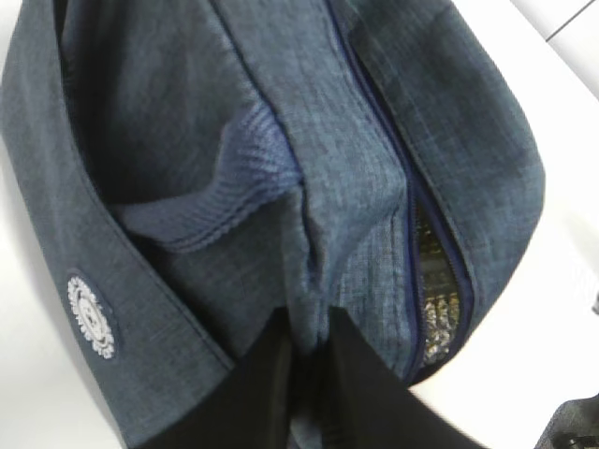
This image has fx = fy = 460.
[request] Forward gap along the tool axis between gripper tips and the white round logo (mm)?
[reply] 45 millimetres.
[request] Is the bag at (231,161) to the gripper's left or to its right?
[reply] Left.
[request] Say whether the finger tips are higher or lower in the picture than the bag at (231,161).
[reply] Lower.
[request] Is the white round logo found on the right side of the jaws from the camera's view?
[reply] No.
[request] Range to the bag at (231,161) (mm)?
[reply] 97 millimetres.
